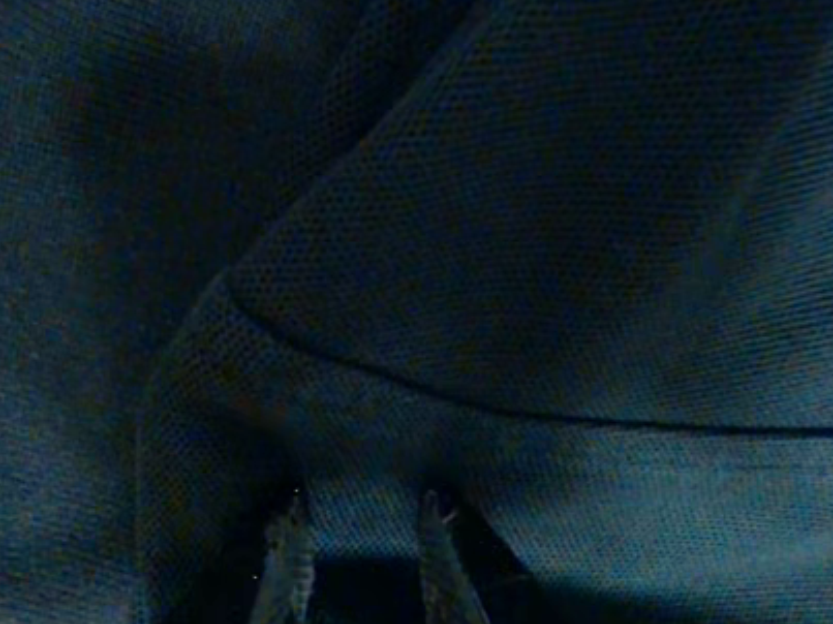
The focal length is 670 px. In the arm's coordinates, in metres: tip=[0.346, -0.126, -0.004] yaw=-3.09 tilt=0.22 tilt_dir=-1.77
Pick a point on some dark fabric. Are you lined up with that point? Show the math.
Dark fabric: pixel (356, 209)
Where the gripper would land: (356, 503)
Gap right in the picture ≈ 0.000 m
Gap up in the picture ≈ 0.044 m
Picture right, in the arm's axes = (cos(yaw), sin(yaw)) = (cos(-3.09), sin(-3.09)) = (-0.999, -0.052)
Picture up, in the arm's axes = (-sin(yaw), cos(yaw)) = (0.052, -0.999)
Move = gap right × picture right + gap up × picture up = 0.000 × (-0.999, -0.052) + 0.044 × (0.052, -0.999) = (0.002, -0.044) m
New position = tip + move = (0.346, -0.126) + (0.002, -0.044) = (0.348, -0.170) m
Length of the move = √(0.002² + (-0.044)²) = 0.044 m
Lined up (within 0.02 m)? 0.044 ≥ 0.02, so no
